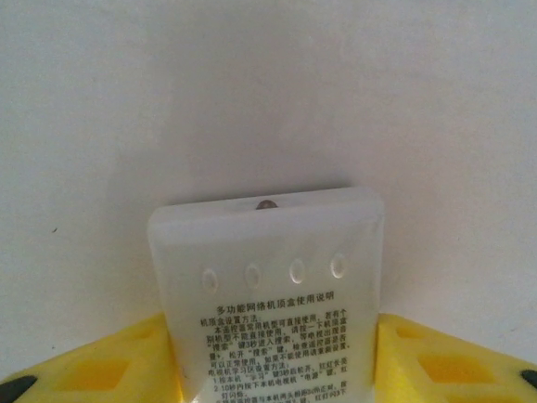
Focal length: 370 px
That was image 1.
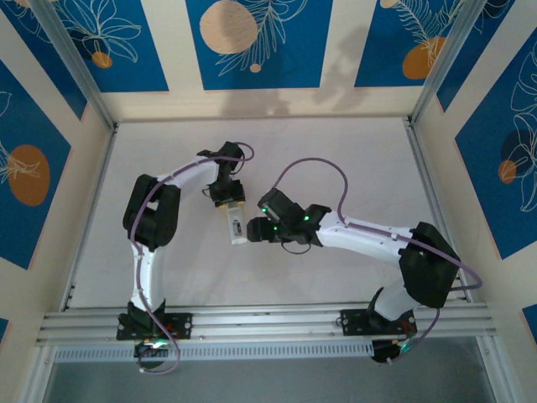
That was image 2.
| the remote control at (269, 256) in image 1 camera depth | 3 inches. |
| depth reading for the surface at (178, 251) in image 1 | 3 inches. |
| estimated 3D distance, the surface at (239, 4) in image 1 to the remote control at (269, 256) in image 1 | 2 inches. |
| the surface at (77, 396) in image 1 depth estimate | 2 inches. |
